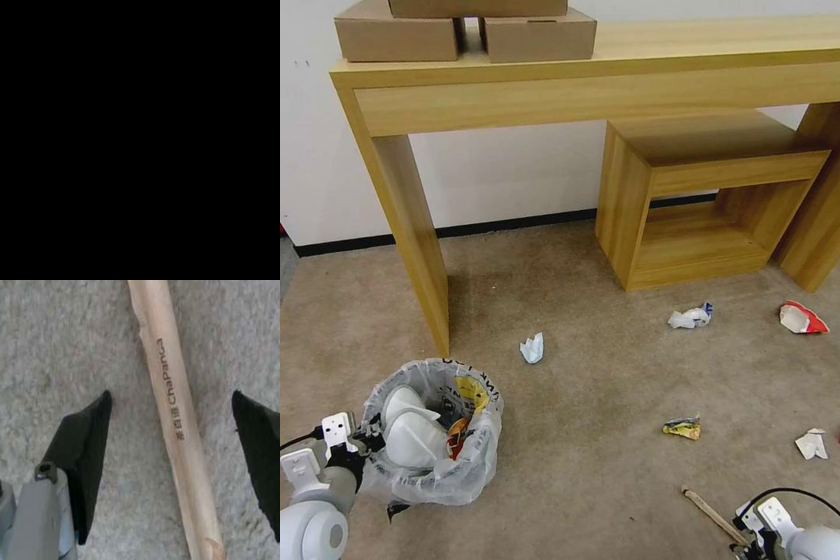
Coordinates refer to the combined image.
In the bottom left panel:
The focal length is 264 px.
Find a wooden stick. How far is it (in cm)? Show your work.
Location: (168, 403)
Opposite edges: (156, 405), (191, 396)
Size in pixels = sqrt((191 - 156)^2 + (405 - 396)^2) = 36 px
Real size ≈ 1.6 cm
Depth = focal length * real size / size in pixels = 264 * 1.6 / 36 = 11.7 cm
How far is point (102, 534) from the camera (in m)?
0.140
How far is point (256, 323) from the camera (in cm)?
13.0
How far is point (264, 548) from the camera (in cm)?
15.5
